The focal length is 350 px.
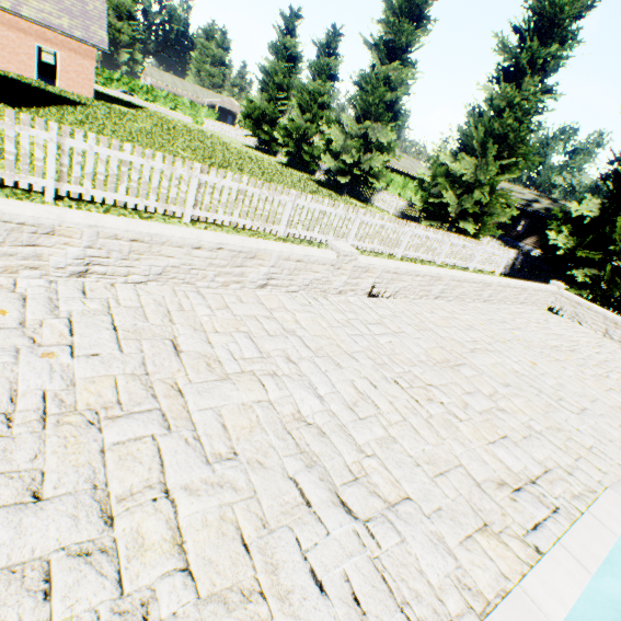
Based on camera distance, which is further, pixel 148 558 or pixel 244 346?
pixel 244 346

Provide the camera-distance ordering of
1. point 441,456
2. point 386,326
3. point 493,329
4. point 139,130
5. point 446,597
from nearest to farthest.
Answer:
point 446,597 → point 441,456 → point 386,326 → point 493,329 → point 139,130

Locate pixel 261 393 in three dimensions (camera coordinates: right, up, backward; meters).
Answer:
(-0.51, -0.86, -3.68)

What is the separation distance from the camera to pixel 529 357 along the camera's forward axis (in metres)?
7.46

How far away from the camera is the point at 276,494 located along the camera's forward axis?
2.73 m

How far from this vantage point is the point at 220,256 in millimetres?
5197

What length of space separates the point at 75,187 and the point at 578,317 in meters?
15.5

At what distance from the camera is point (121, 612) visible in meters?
1.87

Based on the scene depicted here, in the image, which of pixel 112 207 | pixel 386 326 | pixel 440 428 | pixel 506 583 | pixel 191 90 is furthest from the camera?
pixel 191 90

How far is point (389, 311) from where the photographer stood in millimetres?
7102

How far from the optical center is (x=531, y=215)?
37.0 meters

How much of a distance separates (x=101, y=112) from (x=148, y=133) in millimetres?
3473

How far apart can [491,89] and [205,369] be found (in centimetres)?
1872

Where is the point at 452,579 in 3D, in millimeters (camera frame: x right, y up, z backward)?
(1051, -1978, -2571)

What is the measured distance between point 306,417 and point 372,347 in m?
2.18

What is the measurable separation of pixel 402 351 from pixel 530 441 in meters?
2.09

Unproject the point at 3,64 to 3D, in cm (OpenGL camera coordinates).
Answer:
(-1922, 1550, -2246)

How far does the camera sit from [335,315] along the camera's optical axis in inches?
238

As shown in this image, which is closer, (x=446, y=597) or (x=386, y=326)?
(x=446, y=597)

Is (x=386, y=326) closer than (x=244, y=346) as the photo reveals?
No

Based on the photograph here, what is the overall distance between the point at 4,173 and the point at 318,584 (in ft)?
25.2

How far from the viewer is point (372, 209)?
24.2 metres

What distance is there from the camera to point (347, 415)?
3.82 metres
